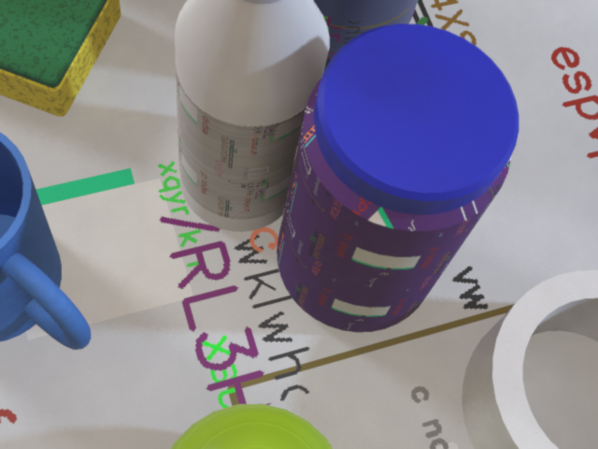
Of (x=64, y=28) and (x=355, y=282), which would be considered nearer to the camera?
(x=355, y=282)

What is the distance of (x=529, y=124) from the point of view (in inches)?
19.32

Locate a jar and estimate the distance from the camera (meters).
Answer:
(391, 173), 0.305 meters

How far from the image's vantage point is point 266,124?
1.166ft

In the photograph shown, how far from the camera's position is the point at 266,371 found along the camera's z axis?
1.382ft

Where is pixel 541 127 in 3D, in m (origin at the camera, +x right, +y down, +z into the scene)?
(0.130, -0.052, 0.491)

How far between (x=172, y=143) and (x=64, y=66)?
0.065m

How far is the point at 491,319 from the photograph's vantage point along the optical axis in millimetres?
443

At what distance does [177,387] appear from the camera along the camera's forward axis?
414 millimetres

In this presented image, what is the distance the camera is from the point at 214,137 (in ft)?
1.210

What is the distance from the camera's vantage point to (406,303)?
0.401 metres

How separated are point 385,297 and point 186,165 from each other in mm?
109

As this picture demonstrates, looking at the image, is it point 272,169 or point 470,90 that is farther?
point 272,169

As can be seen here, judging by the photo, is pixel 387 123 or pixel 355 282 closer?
pixel 387 123

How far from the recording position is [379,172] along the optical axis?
0.999ft

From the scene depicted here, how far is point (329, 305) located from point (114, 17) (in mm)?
197

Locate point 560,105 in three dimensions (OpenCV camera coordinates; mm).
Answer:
(142, -65, 498)

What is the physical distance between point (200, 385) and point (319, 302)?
0.218 feet
